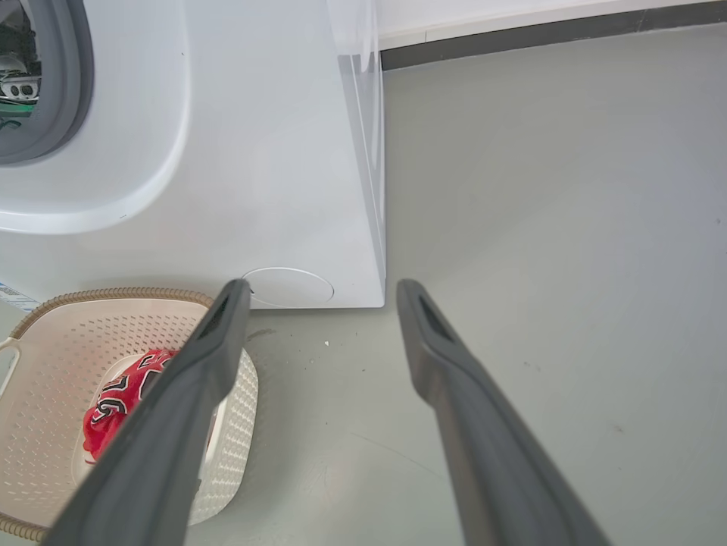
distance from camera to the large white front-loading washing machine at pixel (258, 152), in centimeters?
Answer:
26.5
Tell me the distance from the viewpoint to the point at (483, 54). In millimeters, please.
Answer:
796
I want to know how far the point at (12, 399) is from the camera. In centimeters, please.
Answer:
38.8
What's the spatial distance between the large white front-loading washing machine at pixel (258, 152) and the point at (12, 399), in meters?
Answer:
0.435
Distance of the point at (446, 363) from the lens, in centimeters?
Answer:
8.6
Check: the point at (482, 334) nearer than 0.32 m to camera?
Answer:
no
